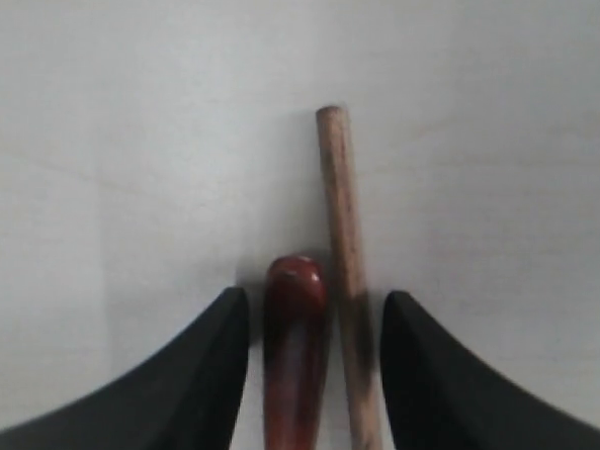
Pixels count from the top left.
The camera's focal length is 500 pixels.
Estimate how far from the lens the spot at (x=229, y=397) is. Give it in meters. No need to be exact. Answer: 0.10m
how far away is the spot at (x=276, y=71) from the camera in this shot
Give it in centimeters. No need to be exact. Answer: 11cm
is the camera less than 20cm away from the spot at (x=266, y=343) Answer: yes
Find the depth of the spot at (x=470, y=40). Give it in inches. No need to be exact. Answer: 4in
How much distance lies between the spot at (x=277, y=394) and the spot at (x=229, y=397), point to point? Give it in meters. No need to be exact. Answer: 0.02m
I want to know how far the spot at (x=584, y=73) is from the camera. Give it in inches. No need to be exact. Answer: 4in
